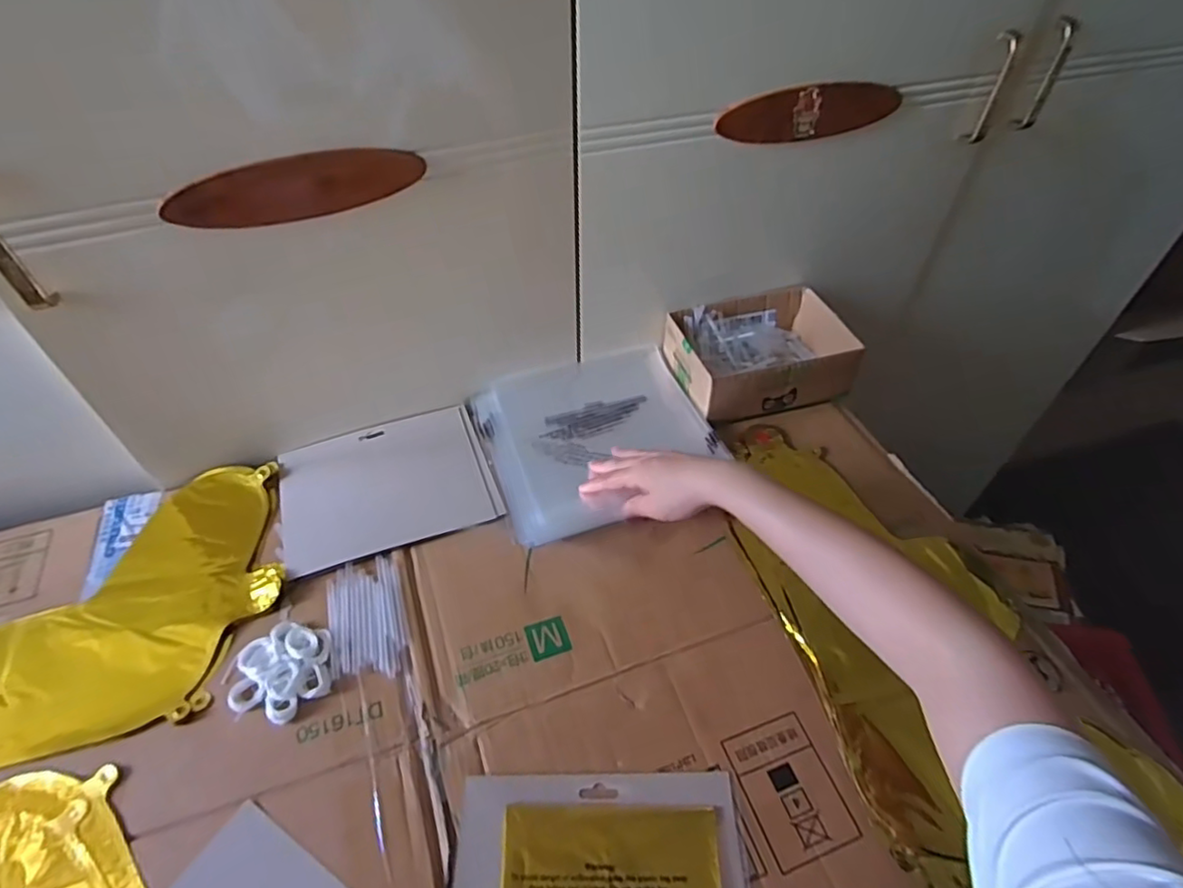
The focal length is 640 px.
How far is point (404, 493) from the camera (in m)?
0.63
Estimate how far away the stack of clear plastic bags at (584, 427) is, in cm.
68.0
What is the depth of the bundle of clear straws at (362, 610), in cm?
54.2
